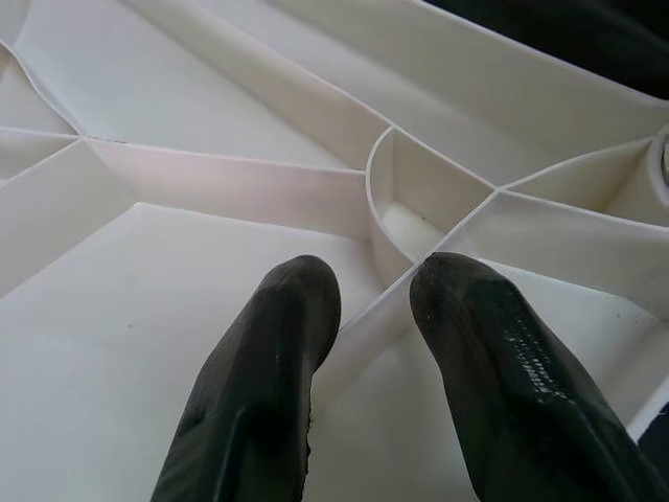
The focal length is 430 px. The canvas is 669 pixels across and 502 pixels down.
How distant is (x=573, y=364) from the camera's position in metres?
0.061

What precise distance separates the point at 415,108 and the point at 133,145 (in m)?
0.111

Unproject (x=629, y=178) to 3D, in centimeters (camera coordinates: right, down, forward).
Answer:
(8.3, -2.1, 12.0)

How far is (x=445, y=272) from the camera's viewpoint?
84mm

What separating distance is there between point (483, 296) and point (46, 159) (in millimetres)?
153

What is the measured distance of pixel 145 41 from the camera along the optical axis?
0.235 m

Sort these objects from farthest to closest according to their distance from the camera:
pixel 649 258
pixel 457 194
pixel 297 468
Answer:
1. pixel 457 194
2. pixel 649 258
3. pixel 297 468

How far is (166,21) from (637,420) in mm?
266

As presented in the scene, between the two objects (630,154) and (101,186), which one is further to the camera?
(101,186)

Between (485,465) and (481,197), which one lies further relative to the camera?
(481,197)

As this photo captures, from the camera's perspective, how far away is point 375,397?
0.104 m

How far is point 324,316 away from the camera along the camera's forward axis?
3.41 inches

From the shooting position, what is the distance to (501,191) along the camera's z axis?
11.6 centimetres

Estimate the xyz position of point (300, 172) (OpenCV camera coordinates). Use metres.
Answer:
(-0.012, -0.026, 0.139)

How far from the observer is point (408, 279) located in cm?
10.0

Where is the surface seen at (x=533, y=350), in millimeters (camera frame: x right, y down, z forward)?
(28, 14, 62)

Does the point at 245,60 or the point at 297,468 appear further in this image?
the point at 245,60

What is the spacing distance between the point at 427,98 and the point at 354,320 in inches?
4.72

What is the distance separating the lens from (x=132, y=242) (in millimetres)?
157

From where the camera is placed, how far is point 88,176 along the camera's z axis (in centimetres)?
15.5

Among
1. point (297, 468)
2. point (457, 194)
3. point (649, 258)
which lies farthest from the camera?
point (457, 194)

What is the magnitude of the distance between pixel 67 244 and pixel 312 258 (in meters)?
0.113

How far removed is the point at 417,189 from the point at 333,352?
6.8 cm
